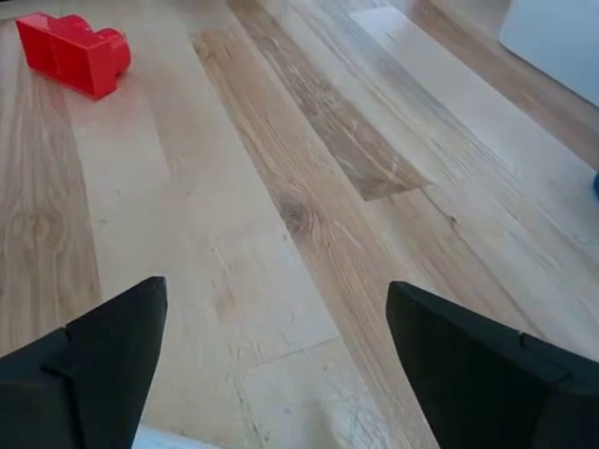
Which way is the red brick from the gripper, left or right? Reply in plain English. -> Left for the red brick.
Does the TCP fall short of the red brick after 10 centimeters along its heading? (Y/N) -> Y
